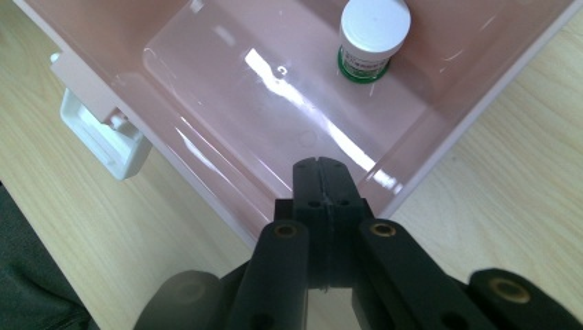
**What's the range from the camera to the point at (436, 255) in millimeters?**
211

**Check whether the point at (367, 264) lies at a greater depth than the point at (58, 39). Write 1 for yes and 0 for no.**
0

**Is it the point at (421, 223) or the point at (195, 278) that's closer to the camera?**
point at (195, 278)

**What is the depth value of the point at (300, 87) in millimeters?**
233

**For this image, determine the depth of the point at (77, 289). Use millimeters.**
232

